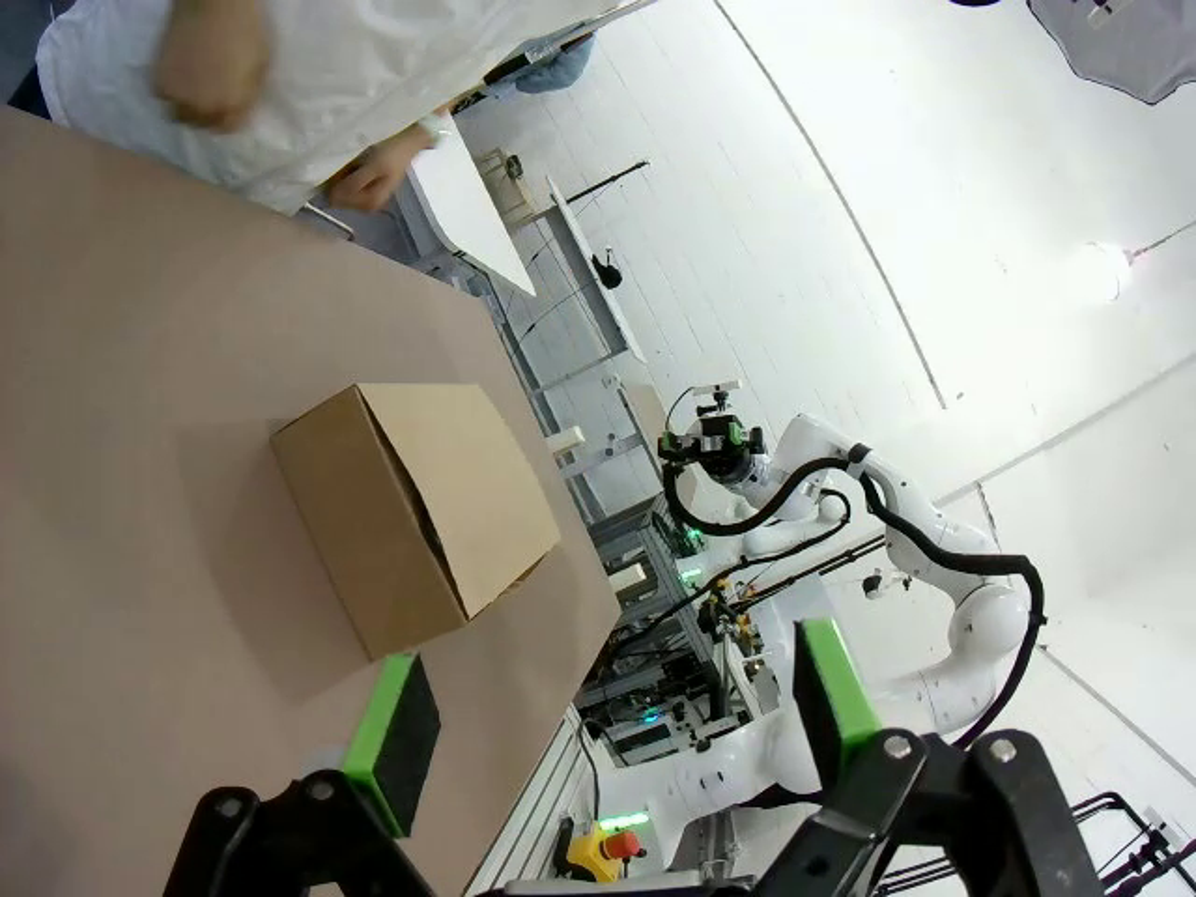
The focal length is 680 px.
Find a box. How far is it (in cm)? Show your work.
Pixel: (413, 484)
Edges: (362, 385), (476, 613)
Size in the image = √((476 − 362)² + (613 − 385)²) = 255 px
True size ≈ 17.3 cm
Depth = focal length × true size / size in the image = 680 × 17.3 / 255 = 46.1 cm
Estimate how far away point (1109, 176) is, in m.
3.483
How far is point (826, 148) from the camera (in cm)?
390.3
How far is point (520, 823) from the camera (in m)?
0.769
